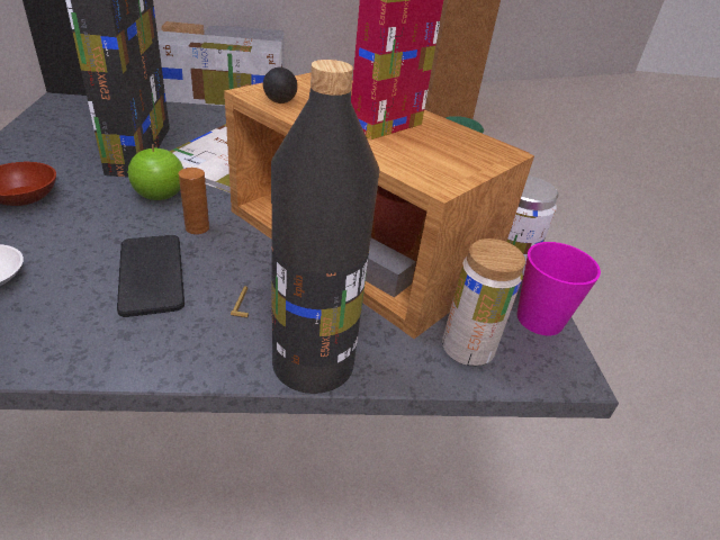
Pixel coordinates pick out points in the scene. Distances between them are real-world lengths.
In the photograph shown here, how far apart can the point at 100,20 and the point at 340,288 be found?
1.757 feet

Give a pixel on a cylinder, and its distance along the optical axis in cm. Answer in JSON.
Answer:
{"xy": [194, 200], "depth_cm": 70.0}

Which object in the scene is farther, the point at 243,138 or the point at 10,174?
the point at 10,174

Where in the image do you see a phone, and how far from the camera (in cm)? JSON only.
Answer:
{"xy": [150, 276], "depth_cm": 64.0}

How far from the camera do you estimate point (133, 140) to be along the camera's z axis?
801mm

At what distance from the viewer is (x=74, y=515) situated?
1.250 m

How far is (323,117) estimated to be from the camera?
0.384m

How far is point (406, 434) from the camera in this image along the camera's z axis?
4.992 ft

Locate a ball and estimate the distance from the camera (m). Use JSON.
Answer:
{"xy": [280, 84], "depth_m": 0.633}

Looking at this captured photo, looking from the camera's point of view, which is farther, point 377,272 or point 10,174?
point 10,174

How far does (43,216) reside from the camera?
28.78 inches

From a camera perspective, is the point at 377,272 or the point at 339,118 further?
the point at 377,272

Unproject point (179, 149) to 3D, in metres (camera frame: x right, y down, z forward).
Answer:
(-0.312, -0.209, 0.908)

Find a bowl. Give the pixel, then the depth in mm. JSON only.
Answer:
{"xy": [25, 181], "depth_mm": 783}

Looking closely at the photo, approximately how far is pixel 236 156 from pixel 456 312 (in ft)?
1.236

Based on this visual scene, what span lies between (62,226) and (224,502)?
0.875m

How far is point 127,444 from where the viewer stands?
1410mm

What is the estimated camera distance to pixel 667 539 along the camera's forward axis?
53.03 inches

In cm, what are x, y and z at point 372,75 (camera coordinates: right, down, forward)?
(1.4, -20.7, 56.2)

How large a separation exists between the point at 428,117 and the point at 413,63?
100 millimetres

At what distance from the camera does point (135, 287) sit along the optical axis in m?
0.621
